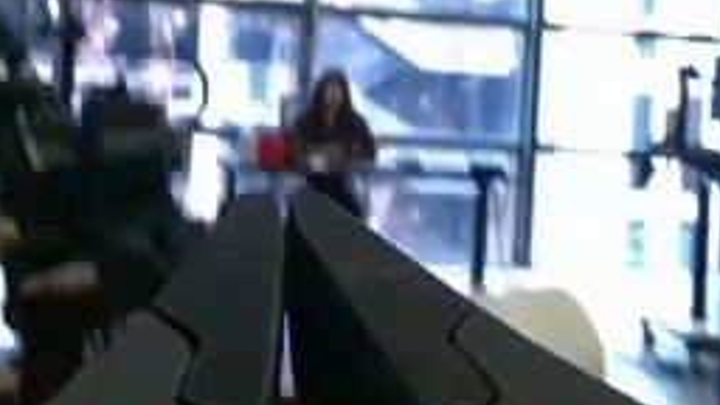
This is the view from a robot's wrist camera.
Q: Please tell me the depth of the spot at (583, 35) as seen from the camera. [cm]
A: 476.8 centimeters
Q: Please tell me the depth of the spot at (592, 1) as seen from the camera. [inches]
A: 187.5 inches
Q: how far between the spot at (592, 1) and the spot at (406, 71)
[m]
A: 1.018 meters
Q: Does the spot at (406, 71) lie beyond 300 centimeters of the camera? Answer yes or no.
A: yes
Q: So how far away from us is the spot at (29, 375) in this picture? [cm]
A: 73.0 centimeters
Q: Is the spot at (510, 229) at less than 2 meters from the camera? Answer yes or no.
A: no
